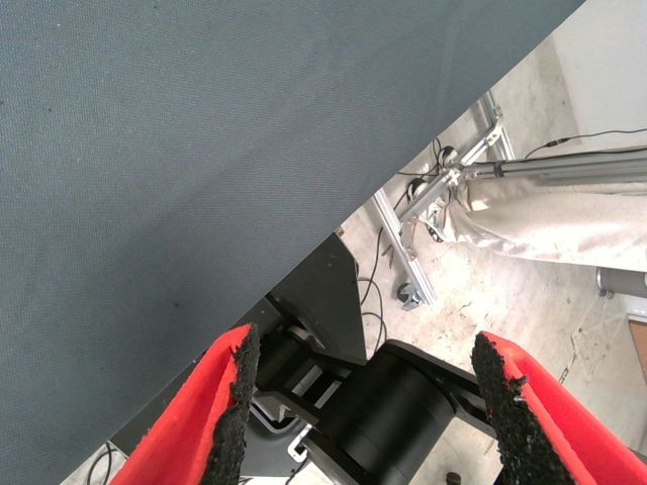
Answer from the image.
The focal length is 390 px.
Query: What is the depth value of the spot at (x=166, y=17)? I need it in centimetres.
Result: 16.6
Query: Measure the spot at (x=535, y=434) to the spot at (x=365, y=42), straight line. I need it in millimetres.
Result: 216
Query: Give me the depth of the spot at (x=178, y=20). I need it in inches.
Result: 6.6
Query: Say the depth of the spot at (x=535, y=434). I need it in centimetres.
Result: 6.9
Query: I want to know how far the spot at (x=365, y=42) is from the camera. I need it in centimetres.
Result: 22.4
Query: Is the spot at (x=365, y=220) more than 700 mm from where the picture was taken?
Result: yes
